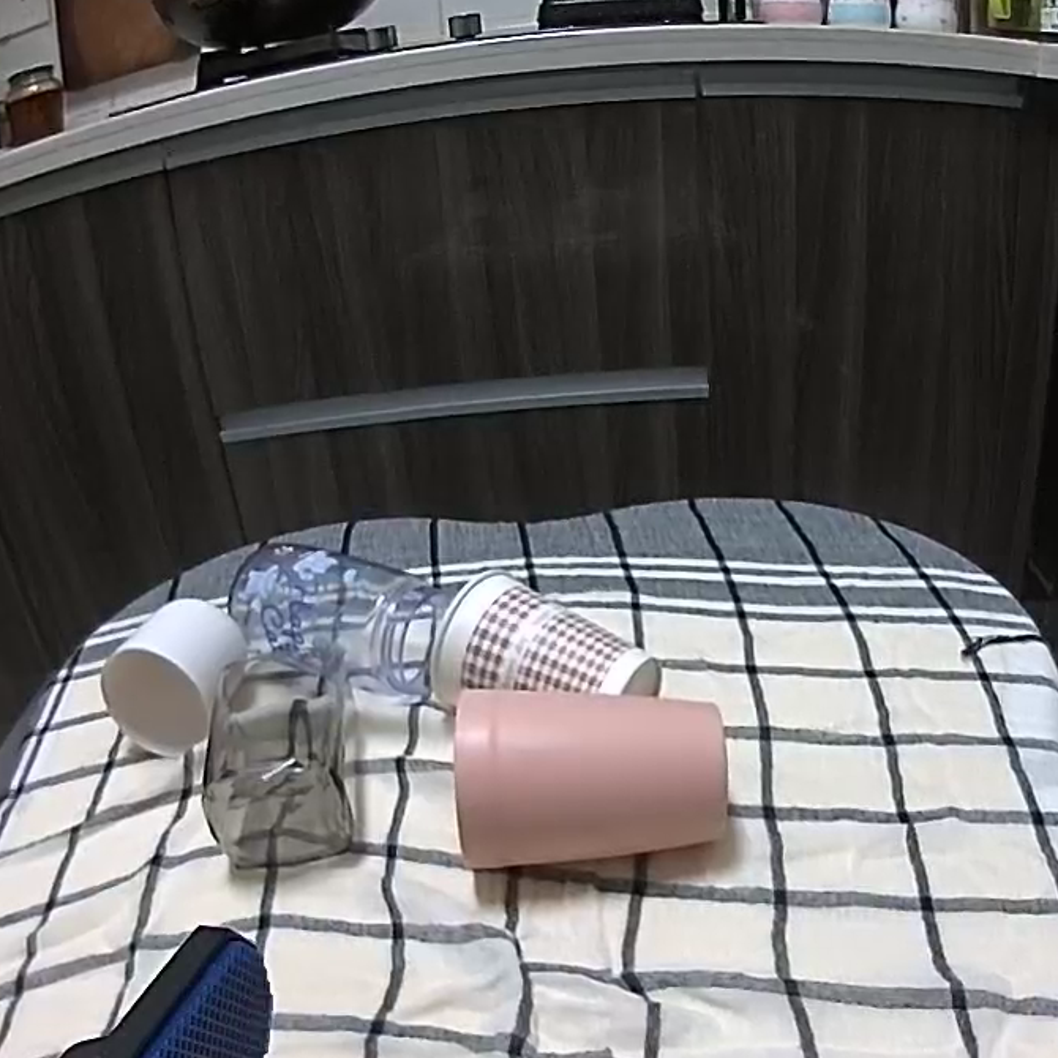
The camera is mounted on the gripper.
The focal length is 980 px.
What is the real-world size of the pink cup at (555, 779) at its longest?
104 mm
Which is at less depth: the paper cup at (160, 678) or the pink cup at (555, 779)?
the pink cup
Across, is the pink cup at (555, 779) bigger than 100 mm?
no
